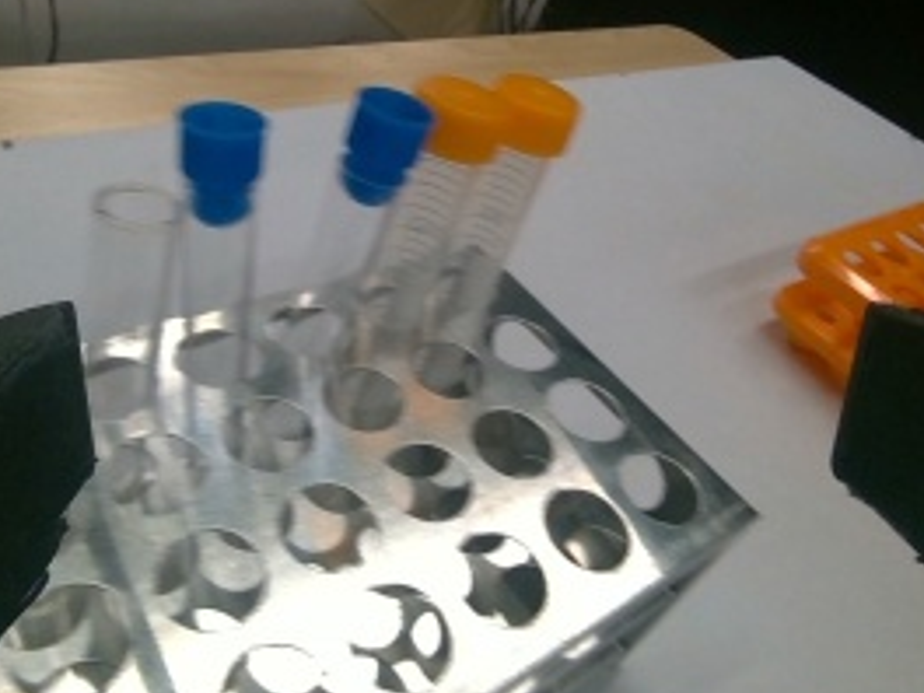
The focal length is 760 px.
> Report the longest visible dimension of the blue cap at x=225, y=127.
22 mm
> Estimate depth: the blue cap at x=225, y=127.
134 mm
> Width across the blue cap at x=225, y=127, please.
14 mm
